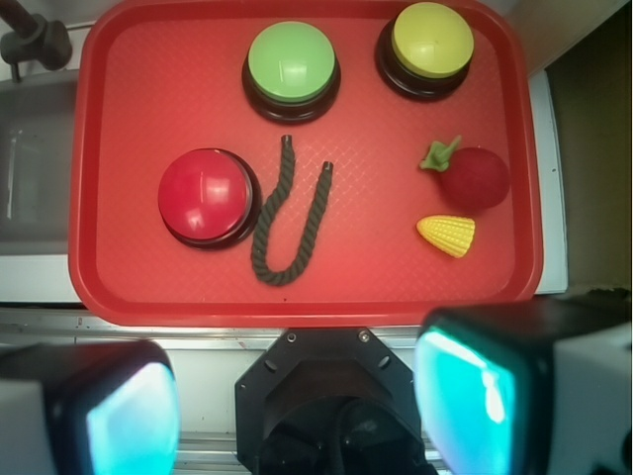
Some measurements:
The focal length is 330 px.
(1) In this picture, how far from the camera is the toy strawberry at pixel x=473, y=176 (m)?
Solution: 0.259 m
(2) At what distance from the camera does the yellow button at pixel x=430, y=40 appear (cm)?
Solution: 25.9 cm
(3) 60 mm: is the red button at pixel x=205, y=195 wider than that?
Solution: yes
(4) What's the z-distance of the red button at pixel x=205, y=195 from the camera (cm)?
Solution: 25.2 cm
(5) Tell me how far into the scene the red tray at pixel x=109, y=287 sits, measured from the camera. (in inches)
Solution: 11.0 in
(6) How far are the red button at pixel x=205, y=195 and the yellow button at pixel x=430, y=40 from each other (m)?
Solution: 0.224 m
